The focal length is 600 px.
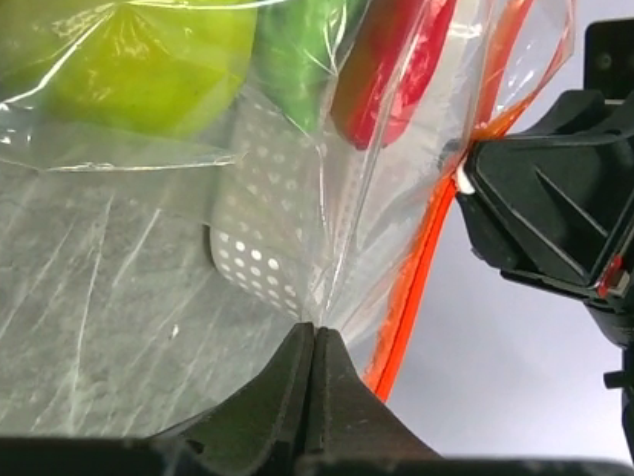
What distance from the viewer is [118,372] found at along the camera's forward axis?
0.326 meters

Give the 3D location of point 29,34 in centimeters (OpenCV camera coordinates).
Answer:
(-8.3, -5.9, 18.0)

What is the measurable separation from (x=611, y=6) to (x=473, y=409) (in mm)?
543

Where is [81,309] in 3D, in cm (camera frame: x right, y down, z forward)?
(-10.9, 3.4, 28.1)

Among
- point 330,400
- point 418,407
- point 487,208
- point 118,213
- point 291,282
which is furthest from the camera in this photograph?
point 418,407

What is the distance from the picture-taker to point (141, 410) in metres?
0.363

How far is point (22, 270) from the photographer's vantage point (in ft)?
0.787

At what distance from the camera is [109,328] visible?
30.7cm

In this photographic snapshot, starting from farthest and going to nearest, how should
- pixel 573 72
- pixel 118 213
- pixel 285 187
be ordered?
pixel 573 72, pixel 285 187, pixel 118 213

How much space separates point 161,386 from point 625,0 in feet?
2.348

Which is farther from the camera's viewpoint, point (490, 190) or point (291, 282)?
point (291, 282)

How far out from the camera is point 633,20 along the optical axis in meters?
0.301

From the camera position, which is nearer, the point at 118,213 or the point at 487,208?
the point at 487,208

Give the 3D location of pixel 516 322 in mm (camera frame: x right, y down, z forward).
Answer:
(261, 110, 766)

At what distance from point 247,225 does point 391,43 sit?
0.542 feet

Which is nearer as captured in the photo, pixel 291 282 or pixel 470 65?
pixel 470 65

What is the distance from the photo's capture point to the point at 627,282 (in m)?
0.250

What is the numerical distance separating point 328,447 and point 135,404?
308 mm

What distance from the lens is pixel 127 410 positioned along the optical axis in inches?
13.66

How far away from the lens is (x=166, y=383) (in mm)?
382

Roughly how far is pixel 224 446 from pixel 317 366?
1.60 inches

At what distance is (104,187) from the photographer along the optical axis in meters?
0.272
